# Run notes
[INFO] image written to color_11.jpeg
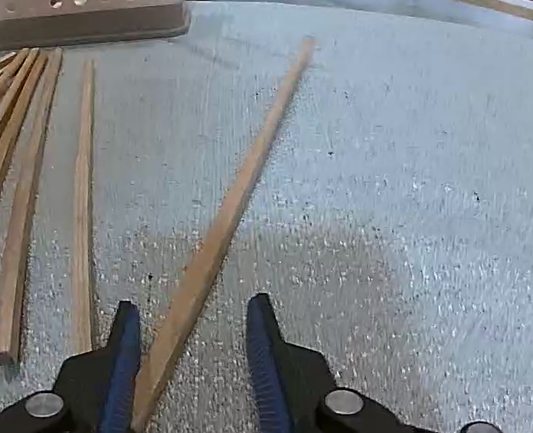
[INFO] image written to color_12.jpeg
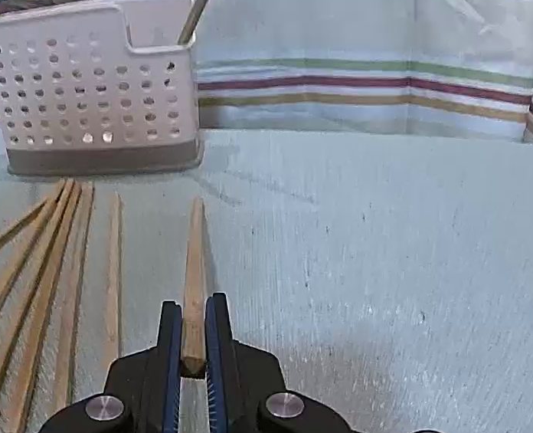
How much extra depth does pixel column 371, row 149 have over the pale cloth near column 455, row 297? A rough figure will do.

Roughly 18 centimeters.

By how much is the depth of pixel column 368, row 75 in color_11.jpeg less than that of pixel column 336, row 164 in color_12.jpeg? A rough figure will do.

13 centimeters.

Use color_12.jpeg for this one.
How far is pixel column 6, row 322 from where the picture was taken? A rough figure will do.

Roughly 22 centimeters.

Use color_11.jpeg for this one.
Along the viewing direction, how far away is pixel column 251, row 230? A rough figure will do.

Roughly 17 centimeters.

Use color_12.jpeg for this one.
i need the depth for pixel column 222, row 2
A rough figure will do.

Roughly 51 centimeters.

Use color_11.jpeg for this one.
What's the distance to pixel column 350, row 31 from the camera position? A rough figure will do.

Roughly 34 centimeters.

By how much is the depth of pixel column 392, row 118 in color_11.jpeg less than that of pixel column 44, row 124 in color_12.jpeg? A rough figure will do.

14 centimeters.

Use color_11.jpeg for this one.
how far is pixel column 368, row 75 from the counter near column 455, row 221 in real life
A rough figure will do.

Roughly 13 centimeters.

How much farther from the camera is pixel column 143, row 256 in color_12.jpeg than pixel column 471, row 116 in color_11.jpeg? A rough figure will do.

4 centimeters.

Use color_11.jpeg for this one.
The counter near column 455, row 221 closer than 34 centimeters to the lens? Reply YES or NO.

YES.

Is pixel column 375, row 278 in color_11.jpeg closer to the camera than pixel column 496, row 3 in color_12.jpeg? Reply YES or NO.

YES.

